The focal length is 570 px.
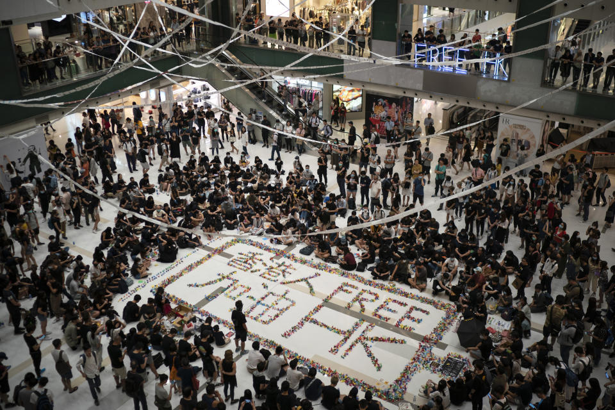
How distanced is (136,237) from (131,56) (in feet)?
34.0

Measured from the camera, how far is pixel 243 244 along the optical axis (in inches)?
609

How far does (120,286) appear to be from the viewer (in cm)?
1321

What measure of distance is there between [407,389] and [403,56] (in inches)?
543

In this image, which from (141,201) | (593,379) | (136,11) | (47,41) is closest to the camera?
(593,379)

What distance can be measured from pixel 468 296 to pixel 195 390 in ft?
19.0

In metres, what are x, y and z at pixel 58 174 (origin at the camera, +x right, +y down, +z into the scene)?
(-7.45, -0.91, 17.12)

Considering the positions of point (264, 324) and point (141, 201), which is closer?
point (264, 324)

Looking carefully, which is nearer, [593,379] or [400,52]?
[593,379]

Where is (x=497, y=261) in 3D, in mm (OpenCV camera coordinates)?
(4560, 1361, 13727)

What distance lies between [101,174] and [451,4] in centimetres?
1355

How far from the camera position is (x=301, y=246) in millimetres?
15273

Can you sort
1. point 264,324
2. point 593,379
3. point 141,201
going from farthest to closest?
point 141,201 > point 264,324 > point 593,379

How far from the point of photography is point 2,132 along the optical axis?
18.0 m

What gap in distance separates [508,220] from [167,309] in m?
8.71

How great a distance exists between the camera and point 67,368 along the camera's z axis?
33.4ft

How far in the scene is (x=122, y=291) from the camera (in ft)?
43.6

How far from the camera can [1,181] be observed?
18.0m

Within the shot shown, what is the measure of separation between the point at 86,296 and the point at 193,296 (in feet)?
7.66

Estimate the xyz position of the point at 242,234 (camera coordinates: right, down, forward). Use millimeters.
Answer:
(-1795, 805, 15789)

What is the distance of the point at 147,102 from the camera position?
2794 cm

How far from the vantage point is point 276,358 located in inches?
404

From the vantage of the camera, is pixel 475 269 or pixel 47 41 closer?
pixel 475 269
